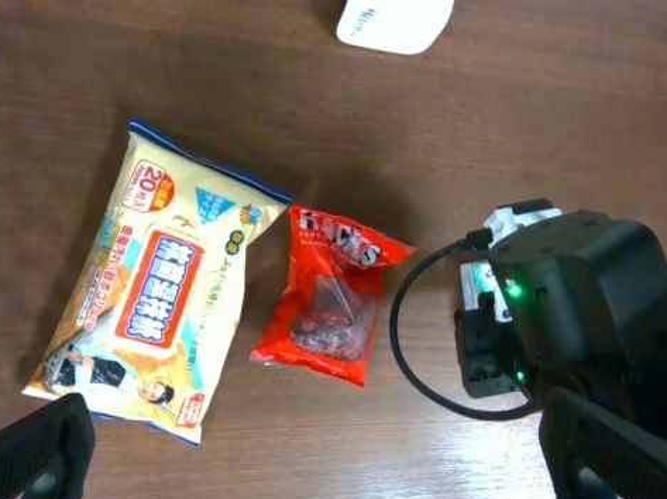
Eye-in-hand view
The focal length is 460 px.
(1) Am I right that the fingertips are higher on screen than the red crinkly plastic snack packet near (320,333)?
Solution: no
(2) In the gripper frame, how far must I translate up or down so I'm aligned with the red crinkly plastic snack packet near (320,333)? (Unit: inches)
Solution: down 5.6 inches
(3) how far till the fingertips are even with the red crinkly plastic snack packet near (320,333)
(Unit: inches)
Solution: 8.9 inches
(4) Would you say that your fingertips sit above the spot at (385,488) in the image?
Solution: yes
